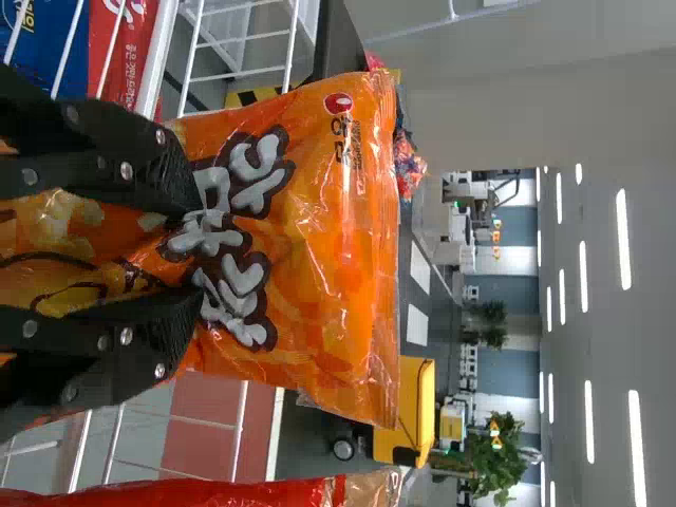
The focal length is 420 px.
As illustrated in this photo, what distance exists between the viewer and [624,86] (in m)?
1.445

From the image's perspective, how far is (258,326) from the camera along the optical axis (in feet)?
0.523

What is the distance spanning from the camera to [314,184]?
0.153 m

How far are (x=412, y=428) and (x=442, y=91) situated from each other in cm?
225.7

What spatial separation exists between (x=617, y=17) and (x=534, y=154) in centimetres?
67.1

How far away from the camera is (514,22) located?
4.617ft

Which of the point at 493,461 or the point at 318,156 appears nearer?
the point at 318,156

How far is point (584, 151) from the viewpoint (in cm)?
184.0

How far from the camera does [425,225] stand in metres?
6.276

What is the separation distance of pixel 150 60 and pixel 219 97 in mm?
1773

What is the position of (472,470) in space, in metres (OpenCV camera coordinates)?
(2.090, 3.544, 6.648)

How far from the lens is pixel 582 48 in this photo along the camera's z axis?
1363 millimetres

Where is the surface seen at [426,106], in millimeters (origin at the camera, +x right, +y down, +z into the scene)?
(336, -586, 1673)

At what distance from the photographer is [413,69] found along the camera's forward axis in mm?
1570

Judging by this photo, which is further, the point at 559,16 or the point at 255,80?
the point at 255,80

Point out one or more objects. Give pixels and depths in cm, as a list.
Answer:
- bag (327, 254): 15.1 cm

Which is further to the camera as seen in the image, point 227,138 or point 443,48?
point 443,48

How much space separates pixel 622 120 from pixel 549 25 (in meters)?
0.532
